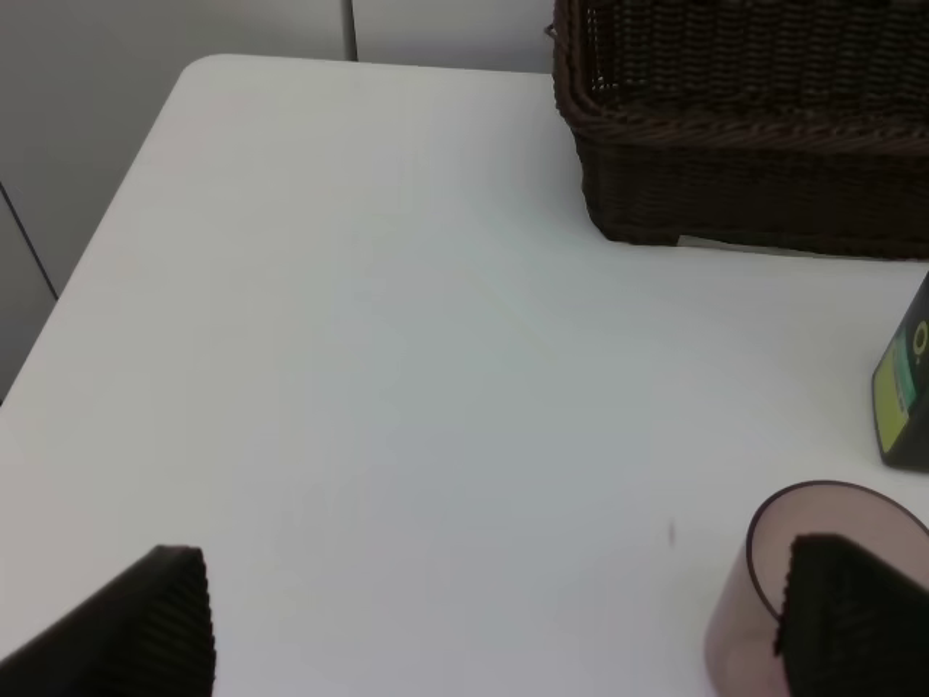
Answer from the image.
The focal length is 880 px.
To bring the deep dark brown basket at pixel (x=741, y=122) over to the translucent purple-brown cup at pixel (x=743, y=667), does the robot need to move it down or up in the image?
down

Answer right or left: which side of the translucent purple-brown cup at pixel (x=743, y=667) is the gripper on in the image?
left

Does the deep dark brown basket at pixel (x=741, y=122) lie to the left of the claw here? Answer yes or no.
no

Moving the gripper 60 centimeters ahead, are its fingertips left short of the deep dark brown basket at pixel (x=741, y=122)? Answer yes or no.
no

